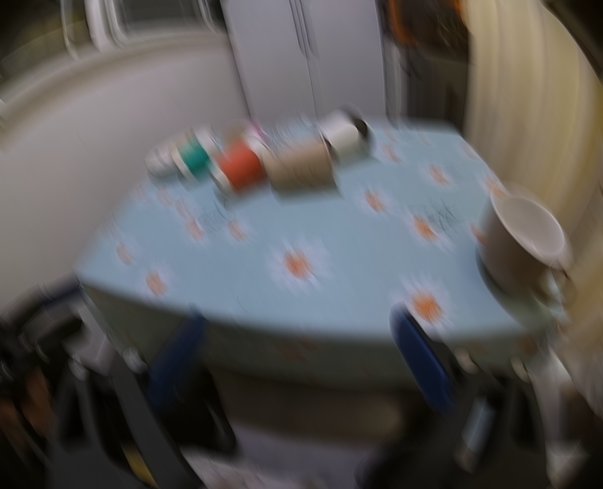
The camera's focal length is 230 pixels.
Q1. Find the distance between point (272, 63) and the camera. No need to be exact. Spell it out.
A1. One hundred nineteen centimetres.

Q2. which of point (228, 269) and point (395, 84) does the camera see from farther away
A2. Point (395, 84).

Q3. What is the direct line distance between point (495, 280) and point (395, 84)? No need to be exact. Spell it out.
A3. One hundred forty-eight centimetres.

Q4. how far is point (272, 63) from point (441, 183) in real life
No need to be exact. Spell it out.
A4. One hundred fifty-three centimetres.

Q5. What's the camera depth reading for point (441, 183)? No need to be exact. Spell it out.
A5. Twenty-nine centimetres.

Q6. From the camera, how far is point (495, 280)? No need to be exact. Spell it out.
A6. Sixteen centimetres.

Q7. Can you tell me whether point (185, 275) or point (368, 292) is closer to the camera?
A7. Point (368, 292).

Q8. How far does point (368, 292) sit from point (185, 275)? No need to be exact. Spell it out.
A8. Twenty-one centimetres.

